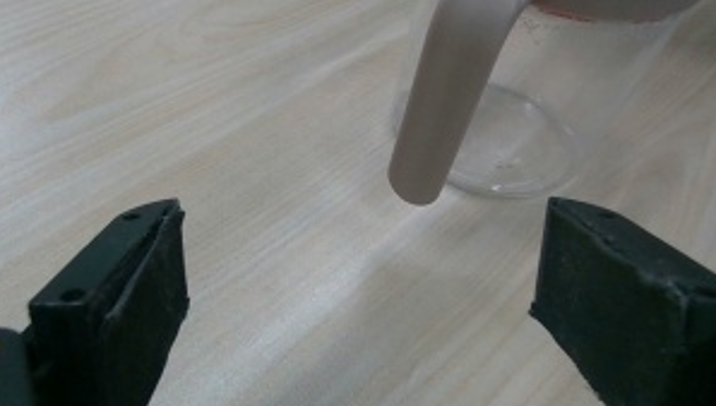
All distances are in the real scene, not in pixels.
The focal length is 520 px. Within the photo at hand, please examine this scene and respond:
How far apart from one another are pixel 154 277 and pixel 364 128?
0.468 feet

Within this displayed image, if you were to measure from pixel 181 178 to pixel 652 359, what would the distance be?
0.155m

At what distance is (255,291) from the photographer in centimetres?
16.1

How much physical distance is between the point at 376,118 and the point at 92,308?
0.548 ft

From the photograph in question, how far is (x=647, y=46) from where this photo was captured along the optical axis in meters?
0.152

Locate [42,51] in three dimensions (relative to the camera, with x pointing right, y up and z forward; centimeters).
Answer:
(-13.9, 6.7, 21.9)

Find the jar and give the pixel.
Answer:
(522, 94)

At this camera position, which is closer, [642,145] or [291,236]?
[291,236]

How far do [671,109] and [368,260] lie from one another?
0.169 meters

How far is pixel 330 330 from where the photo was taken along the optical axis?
6.18 inches

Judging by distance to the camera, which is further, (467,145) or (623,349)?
(467,145)

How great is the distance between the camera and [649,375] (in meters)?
0.075

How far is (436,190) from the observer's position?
0.513 ft

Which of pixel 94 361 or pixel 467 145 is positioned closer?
pixel 94 361

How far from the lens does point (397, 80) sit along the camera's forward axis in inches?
9.19

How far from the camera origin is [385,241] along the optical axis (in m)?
0.180

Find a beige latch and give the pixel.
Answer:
(443,85)

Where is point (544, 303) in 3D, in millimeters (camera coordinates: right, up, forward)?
(35, -19, 101)

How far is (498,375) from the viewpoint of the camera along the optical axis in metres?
0.155
